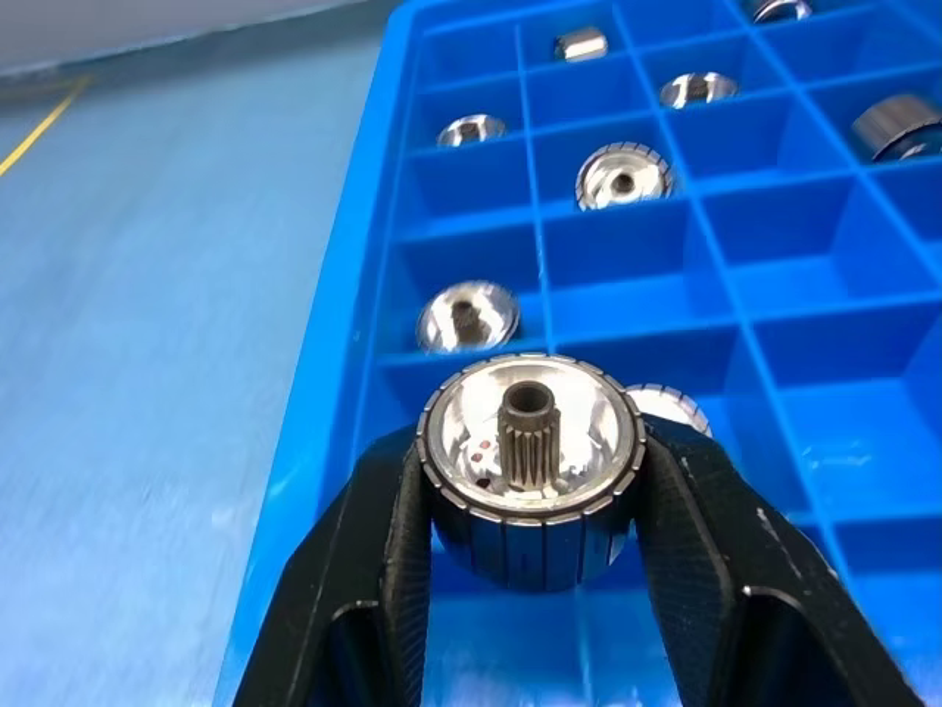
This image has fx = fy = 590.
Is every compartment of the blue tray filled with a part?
No, several of the compartments are empty.
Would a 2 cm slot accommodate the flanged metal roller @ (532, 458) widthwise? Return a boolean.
False
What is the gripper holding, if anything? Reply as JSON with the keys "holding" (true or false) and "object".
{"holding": true, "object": "round shiny metal part with a ridged hollow post in its center"}
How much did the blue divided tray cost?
The photo doesn't show what the tray cost, so I can't tell.
